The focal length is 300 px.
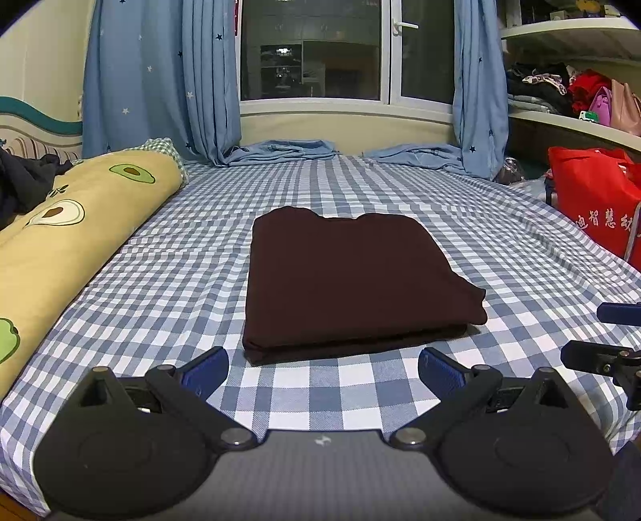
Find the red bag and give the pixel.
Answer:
(593, 200)

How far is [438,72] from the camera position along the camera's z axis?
4.214 feet

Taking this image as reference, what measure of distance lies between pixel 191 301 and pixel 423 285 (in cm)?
29.5

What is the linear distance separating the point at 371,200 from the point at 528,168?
97.6 centimetres

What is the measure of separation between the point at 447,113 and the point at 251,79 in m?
1.078

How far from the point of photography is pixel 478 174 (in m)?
1.155

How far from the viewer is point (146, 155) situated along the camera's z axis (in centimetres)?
72.7

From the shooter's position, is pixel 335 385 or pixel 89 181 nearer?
pixel 335 385

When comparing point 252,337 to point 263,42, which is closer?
point 252,337

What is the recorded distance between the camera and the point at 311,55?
1265 mm

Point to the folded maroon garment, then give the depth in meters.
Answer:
[349, 281], 0.346 meters

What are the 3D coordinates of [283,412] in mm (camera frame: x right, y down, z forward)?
(-35, 114, 230)

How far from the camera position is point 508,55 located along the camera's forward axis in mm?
1110

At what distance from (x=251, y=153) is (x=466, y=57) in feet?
3.818

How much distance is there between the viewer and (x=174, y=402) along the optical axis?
0.066 metres

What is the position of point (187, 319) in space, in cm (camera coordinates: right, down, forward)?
(-16.6, 5.2, 33.3)

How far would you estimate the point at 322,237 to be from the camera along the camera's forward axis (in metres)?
0.457

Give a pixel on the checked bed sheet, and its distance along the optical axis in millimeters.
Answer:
[160,289], 390 millimeters

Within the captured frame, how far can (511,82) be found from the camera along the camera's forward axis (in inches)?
40.43
